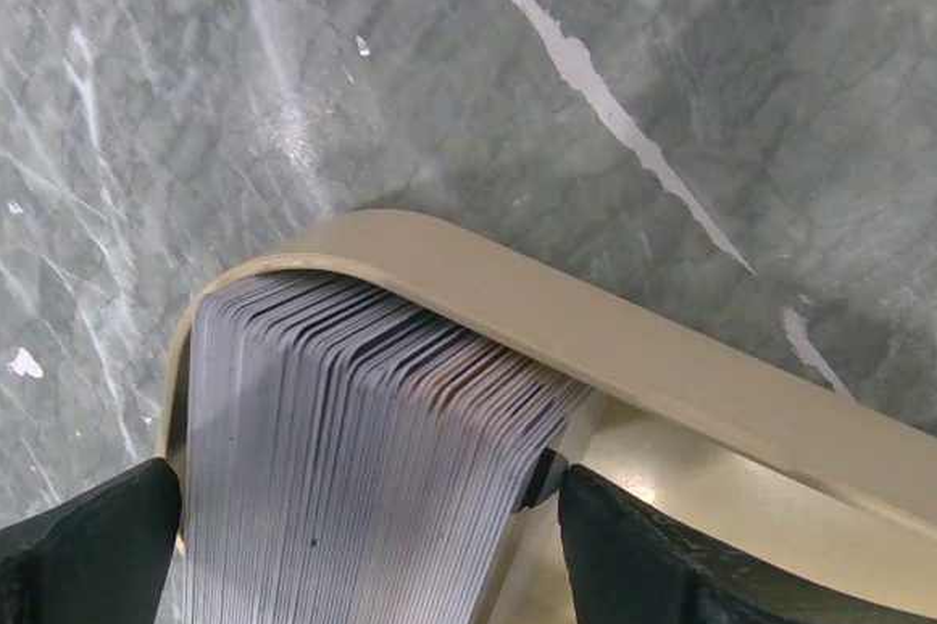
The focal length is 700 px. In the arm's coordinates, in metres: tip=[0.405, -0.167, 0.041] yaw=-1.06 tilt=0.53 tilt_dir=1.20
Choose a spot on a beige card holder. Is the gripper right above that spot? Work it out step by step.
Beige card holder: at (816, 484)
Spot straight below the gripper: (366, 469)
Gap right in the picture ≈ 0.078 m
Gap up in the picture ≈ 0.025 m, ignoring height (the point only appears below the landing spot because of the viewpoint)
Picture right, in the arm's axes = (cos(yaw), sin(yaw)) = (cos(-1.06), sin(-1.06)) = (0.489, -0.872)
Picture up, in the arm's axes = (-sin(yaw), cos(yaw)) = (0.872, 0.489)
Move = gap right × picture right + gap up × picture up = 0.078 × (0.489, -0.872) + 0.025 × (0.872, 0.489) = (0.060, -0.056) m
Target = tip + move = (0.405, -0.167) + (0.060, -0.056) = (0.465, -0.223) m
Distance to move = √(0.060² + (-0.056)²) = 0.082 m
Lined up (within 0.02 m)? 0.082 ≥ 0.02, so no
